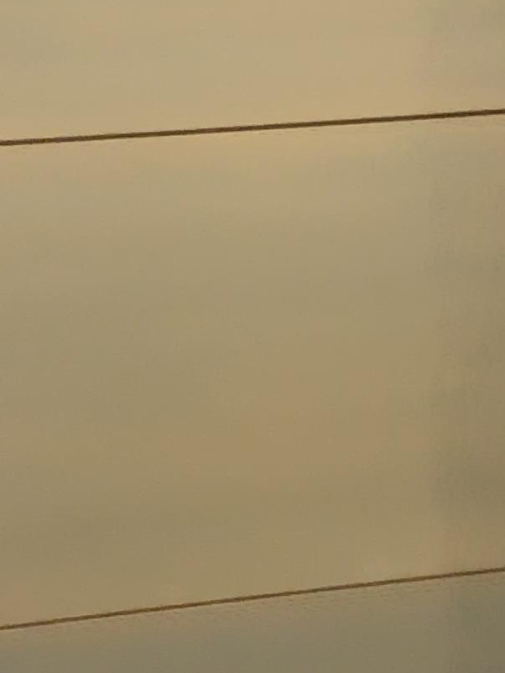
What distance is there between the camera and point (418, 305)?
1.44m

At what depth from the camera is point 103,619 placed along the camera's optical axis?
144cm

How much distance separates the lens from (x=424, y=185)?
1.42m

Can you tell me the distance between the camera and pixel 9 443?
1397 mm

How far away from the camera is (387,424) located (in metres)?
1.46

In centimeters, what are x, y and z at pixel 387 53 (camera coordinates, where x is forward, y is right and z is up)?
(139, 14, 29)

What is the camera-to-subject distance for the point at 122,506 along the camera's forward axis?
143cm

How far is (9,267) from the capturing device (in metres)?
1.37

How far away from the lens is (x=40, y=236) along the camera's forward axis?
1366 mm

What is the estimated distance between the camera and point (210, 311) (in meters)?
1.41

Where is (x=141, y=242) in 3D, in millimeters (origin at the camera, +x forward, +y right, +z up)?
(1384, -114, 97)
